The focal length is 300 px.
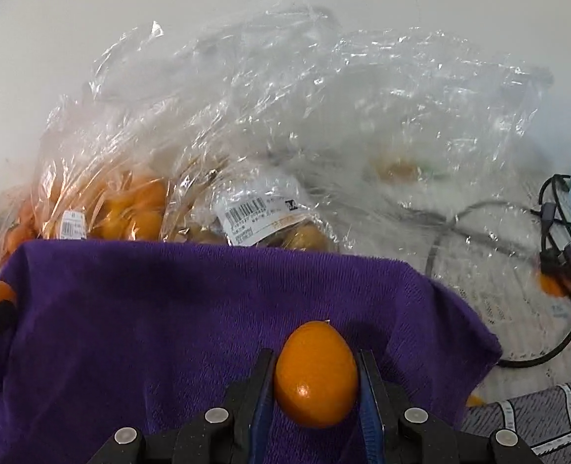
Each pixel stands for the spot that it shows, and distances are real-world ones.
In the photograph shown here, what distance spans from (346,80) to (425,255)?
121 millimetres

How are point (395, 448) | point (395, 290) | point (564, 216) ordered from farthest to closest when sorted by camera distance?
point (564, 216) → point (395, 290) → point (395, 448)

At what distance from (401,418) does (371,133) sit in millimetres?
174

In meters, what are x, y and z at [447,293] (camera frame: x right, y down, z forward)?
(0.079, 0.028, 0.132)

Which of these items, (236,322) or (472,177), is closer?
(236,322)

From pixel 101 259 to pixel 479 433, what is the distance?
244 millimetres

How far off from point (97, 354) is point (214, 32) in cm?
25.0

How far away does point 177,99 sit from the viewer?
22.0cm

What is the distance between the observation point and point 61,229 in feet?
0.75

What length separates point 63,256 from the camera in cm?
19.4

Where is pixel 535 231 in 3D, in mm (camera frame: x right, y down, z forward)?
(190, -9, 177)

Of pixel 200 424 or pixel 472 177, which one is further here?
pixel 472 177

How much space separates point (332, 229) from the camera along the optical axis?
0.549ft

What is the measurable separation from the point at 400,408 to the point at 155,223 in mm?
208

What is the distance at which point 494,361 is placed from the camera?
114mm

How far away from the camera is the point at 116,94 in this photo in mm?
213

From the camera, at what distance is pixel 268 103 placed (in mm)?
201

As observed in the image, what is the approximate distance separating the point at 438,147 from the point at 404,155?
0.084ft

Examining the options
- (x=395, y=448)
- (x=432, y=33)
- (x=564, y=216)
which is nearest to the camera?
(x=395, y=448)

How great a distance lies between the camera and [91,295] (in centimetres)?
18.8

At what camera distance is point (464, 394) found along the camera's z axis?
10.9 cm

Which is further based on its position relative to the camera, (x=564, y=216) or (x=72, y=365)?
(x=564, y=216)

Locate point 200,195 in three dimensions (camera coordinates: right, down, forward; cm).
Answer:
(-5.5, -2.5, 19.3)
